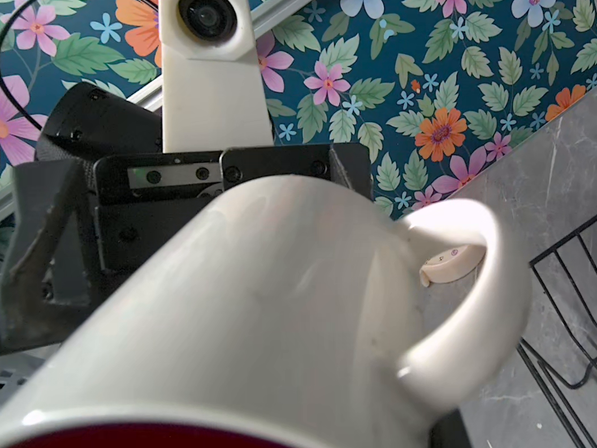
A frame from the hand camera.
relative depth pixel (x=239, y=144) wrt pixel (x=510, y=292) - 138 millimetres
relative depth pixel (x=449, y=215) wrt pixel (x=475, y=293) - 27 millimetres
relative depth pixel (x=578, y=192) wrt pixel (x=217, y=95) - 264 millimetres
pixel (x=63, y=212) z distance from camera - 159 millimetres
